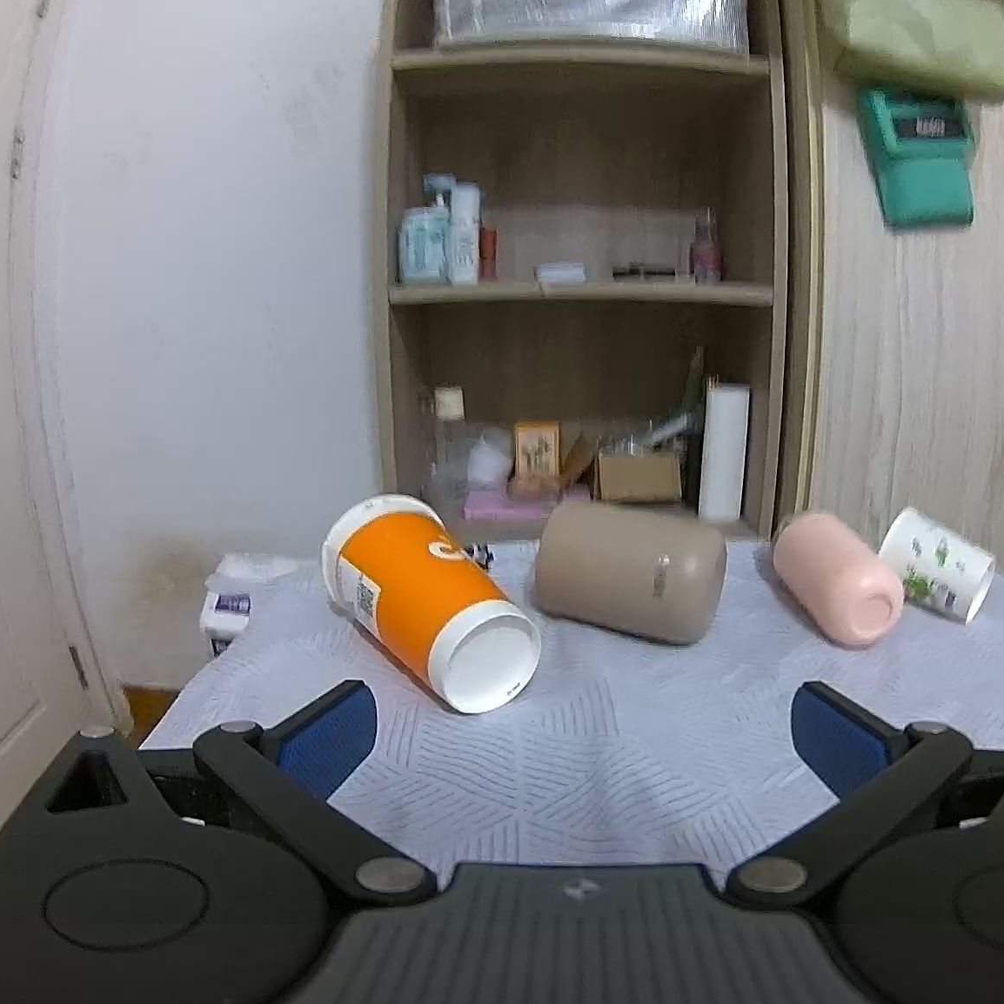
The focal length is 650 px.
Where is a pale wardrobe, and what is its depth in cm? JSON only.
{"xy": [960, 345], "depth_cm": 67.6}
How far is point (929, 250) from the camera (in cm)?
63.6
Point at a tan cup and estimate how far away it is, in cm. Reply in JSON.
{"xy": [627, 572], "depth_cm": 37.1}
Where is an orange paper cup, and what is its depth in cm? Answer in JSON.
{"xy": [430, 602], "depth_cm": 31.9}
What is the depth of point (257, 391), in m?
1.060
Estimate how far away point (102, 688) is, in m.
1.174
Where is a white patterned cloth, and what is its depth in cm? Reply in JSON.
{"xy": [613, 765], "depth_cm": 28.4}
